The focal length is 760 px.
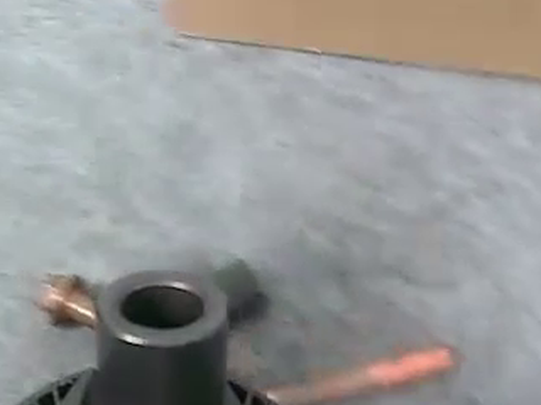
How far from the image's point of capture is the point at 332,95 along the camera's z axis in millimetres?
326

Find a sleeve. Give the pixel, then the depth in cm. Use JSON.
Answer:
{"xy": [161, 355], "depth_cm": 10.7}

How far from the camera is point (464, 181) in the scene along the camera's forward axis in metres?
0.300

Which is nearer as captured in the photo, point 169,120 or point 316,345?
point 316,345

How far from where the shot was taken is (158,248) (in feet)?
0.946

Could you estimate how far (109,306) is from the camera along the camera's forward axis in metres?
0.116

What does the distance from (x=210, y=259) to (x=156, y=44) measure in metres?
0.114

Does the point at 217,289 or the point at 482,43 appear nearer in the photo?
the point at 217,289

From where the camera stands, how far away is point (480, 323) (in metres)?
0.268

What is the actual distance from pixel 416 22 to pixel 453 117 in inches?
1.57

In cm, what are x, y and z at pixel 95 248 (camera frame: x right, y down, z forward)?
(-6.7, 1.8, 28.9)

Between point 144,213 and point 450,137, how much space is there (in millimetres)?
124

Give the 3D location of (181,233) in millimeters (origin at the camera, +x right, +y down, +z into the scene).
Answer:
(-34, 12, 292)

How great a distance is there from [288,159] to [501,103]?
8.8 centimetres

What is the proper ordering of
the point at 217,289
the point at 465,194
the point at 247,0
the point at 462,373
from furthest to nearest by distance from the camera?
the point at 247,0
the point at 465,194
the point at 462,373
the point at 217,289

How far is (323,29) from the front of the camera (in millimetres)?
326

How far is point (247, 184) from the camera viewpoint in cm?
30.3

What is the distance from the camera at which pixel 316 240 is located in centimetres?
28.8
